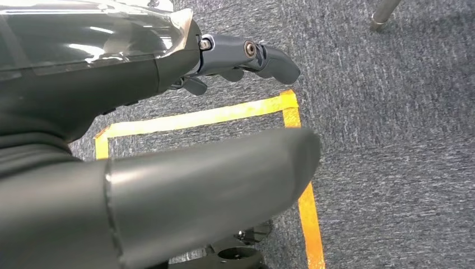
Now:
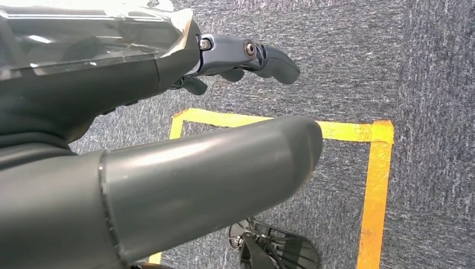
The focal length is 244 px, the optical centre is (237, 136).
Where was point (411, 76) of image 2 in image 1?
[296, 53]
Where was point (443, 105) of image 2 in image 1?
[322, 69]
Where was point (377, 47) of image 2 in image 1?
[266, 35]
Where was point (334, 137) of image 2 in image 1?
[253, 114]
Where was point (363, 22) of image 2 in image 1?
[251, 17]
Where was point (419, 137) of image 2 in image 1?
[314, 96]
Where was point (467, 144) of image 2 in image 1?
[344, 94]
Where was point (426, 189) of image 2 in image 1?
[329, 134]
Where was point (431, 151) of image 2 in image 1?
[324, 105]
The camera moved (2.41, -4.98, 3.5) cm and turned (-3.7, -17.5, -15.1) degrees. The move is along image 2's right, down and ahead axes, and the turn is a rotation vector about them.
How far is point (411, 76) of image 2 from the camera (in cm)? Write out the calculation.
Same point in image 1: (296, 53)
Lens distortion: small
With the camera's turn undone = (296, 53) rotated by (3.7, 17.5, 15.1) degrees = (413, 53)
Disparity in y = 53 - 76 = -23 px
Pixels from centre = 53 - 136 = -83 px
Depth = (focal length * move down - pixels from centre * move ahead) / disparity = (244 * (-4.98) - (-83) * 3.5) / (-23) = (-1215.12 - (-290.5)) / (-23) = -924.62 / (-23) = 40.2 cm
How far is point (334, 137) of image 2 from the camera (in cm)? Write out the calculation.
Same point in image 1: (253, 114)
Lens distortion: small
With the camera's turn undone = (253, 114) rotated by (3.7, 17.5, 15.1) degrees = (339, 112)
Disparity in y = 112 - 137 = -25 px
Pixels from centre = 112 - 136 = -24 px
Depth = (focal length * move down - pixels from centre * move ahead) / disparity = (244 * (-4.98) - (-24) * 3.5) / (-25) = (-1215.12 - (-84)) / (-25) = -1131.12 / (-25) = 45.2 cm
